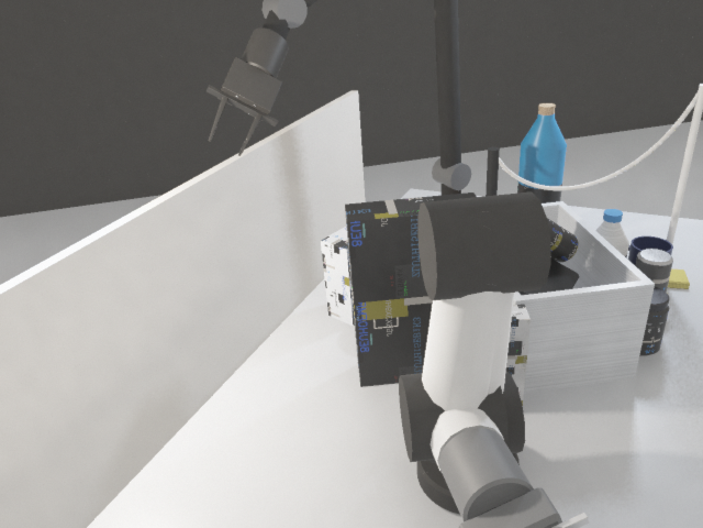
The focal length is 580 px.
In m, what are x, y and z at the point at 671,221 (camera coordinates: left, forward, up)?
(-0.585, 1.068, 0.077)

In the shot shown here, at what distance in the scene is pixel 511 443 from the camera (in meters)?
0.67

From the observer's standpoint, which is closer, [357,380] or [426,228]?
[426,228]

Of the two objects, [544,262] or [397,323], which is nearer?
[544,262]

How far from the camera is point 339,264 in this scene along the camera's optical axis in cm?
102.3

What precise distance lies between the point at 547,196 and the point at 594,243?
0.25 meters

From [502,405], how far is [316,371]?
398 mm

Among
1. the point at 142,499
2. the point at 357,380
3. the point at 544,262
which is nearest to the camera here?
the point at 544,262

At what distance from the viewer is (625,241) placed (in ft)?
3.29

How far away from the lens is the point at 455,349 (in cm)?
59.8

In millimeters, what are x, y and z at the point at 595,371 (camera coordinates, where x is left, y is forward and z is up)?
(-369, 883, -162)

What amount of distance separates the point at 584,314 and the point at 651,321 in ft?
0.51

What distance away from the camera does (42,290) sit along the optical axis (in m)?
0.79

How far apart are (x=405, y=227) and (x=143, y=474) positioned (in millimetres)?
494

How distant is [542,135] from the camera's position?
44.74 inches

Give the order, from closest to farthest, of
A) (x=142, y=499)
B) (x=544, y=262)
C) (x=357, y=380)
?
(x=544, y=262)
(x=142, y=499)
(x=357, y=380)

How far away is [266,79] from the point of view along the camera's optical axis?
1045 millimetres

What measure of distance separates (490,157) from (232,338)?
0.63 m

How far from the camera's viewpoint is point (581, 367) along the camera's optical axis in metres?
0.88

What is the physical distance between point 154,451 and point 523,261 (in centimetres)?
80.0

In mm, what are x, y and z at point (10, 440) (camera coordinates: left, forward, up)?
(457, 784, -236)

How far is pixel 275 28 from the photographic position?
106.6cm
